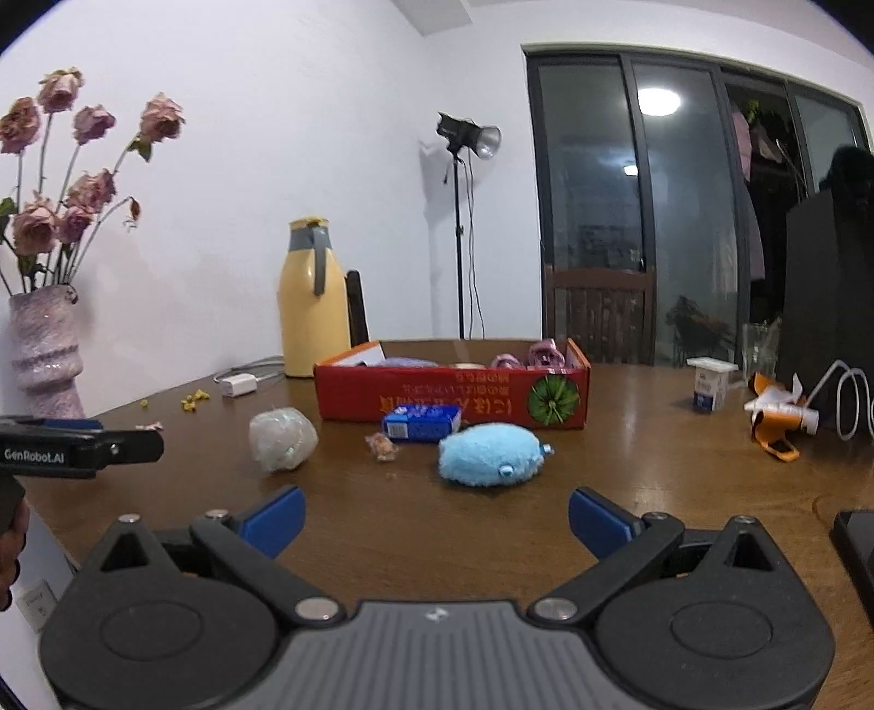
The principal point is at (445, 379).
### What are the camera-frame x, y, z coordinates of the blue plush toy, in cm? The axes are x right, y down, z forward.
(3.9, 4.7, 31.9)

### Suppose the camera sits at the origin with axes x right, y down, z forward. Where, in cm, is the yellow jug?
(-23.1, -16.5, 72.1)

